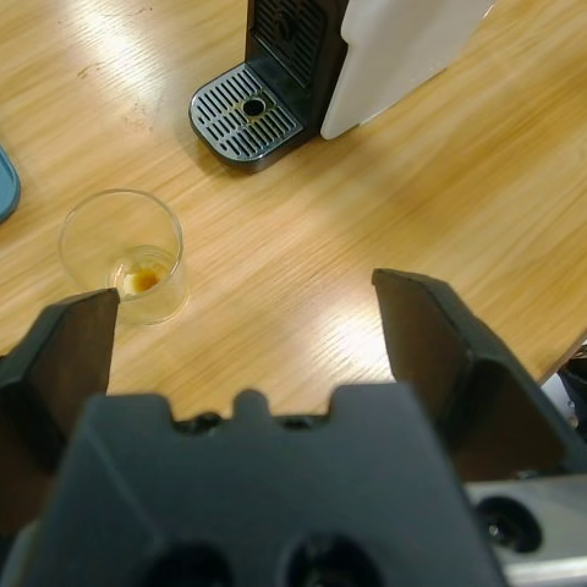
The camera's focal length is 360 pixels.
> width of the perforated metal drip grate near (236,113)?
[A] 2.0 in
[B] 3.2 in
B
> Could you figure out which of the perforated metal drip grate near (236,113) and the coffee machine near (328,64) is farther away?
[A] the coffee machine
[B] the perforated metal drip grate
B
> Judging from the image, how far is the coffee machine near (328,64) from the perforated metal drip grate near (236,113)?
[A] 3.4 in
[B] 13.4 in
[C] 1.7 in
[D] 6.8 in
A
